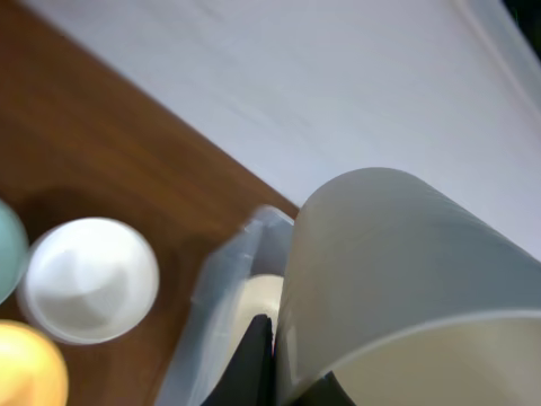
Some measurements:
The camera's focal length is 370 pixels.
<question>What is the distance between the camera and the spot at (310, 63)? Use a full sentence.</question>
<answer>From the viewpoint of this photo, the spot at (310, 63) is 17.3 in away.</answer>
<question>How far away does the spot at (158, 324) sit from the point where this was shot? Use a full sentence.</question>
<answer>The camera is separated from the spot at (158, 324) by 16.7 in.</answer>
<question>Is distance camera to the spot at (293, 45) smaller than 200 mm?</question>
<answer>No.</answer>
